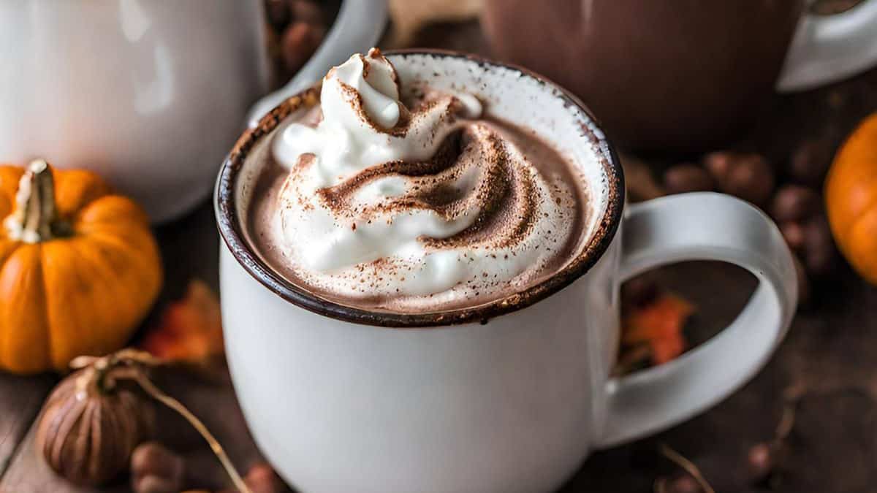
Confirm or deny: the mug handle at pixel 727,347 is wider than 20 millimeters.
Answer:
yes
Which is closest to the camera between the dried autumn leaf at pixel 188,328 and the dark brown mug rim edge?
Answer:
dark brown mug rim edge
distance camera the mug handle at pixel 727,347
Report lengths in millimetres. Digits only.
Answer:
379
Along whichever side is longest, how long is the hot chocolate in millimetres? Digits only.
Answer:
73
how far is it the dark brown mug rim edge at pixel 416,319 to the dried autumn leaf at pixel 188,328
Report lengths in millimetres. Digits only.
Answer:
127
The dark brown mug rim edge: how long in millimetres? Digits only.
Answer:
84
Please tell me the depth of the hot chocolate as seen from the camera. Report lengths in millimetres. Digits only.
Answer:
345
